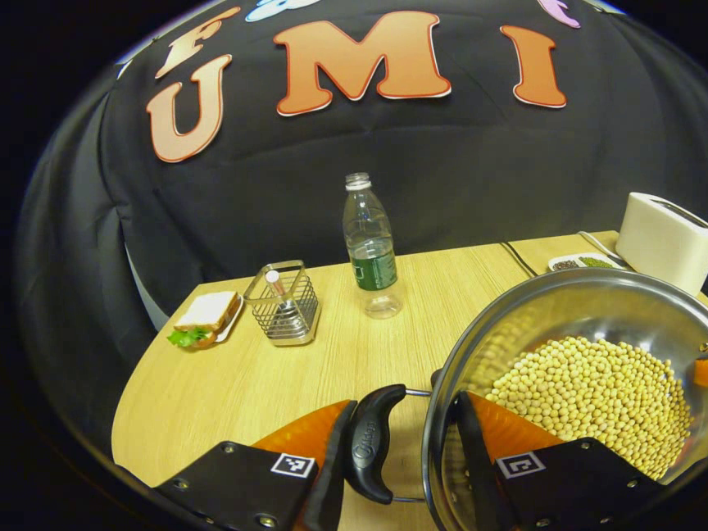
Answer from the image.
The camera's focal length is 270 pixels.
The estimated depth of pixel <499, 328> from the camera is 15 cm.
The estimated depth of pixel <384, 196> from the camera is 52 cm.
The estimated depth of pixel <474, 93> from the camera is 37 cm.
The estimated depth of pixel <578, 288> from the camera is 15 cm.
